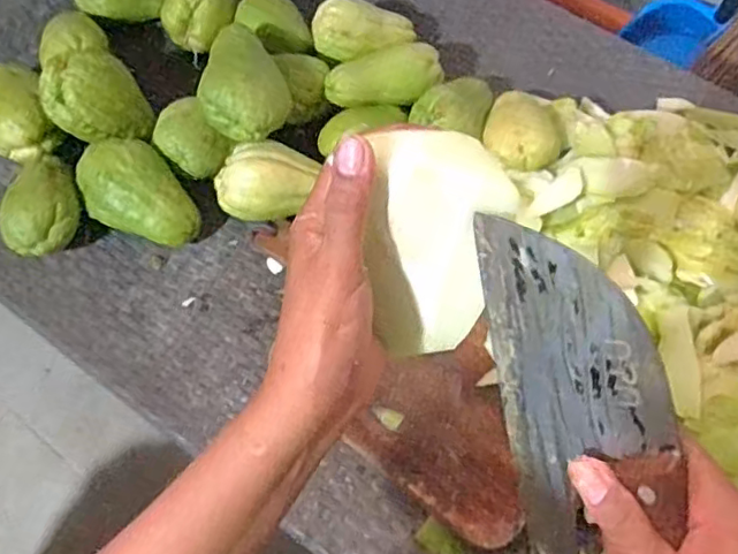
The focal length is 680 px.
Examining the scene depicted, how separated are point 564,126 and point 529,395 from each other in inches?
20.80

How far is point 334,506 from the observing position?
0.66 meters

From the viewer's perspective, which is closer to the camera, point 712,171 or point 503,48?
point 712,171

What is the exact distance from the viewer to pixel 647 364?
27.2 centimetres

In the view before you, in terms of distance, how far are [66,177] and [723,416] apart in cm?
69.3

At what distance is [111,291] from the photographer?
74.5 centimetres

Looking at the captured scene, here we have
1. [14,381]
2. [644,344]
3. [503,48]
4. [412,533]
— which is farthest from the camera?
[14,381]

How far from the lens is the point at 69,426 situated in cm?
139.4

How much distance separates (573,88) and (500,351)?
647 millimetres

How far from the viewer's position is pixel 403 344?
0.34m

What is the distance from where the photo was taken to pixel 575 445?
311 millimetres

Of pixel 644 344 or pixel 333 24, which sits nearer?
pixel 644 344

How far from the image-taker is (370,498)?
2.170 ft

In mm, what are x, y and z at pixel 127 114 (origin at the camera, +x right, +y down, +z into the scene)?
(-265, -180, 741)

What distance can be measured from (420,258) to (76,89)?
538mm

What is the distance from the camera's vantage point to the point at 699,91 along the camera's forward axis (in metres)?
0.85

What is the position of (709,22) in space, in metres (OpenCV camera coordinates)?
(0.636, -0.476, 1.227)

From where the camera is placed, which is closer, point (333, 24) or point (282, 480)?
point (282, 480)

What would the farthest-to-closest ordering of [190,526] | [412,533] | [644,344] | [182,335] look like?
[182,335]
[412,533]
[190,526]
[644,344]

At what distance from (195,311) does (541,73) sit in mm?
532

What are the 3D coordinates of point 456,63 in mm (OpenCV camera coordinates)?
(118, -287, 890)

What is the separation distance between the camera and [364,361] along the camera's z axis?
0.31 m
